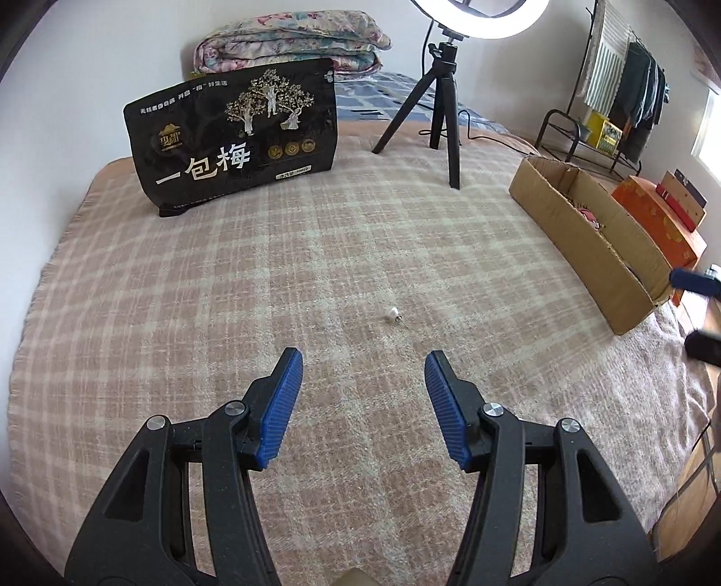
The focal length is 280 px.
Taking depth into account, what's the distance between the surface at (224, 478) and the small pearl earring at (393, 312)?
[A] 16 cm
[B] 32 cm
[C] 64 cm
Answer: [A]
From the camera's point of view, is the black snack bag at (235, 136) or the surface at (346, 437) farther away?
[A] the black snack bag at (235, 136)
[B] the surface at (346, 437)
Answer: [A]
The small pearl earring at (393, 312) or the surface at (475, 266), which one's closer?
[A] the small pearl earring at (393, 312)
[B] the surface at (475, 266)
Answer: [A]
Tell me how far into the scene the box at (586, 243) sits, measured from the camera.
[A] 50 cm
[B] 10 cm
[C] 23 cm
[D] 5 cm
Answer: [C]
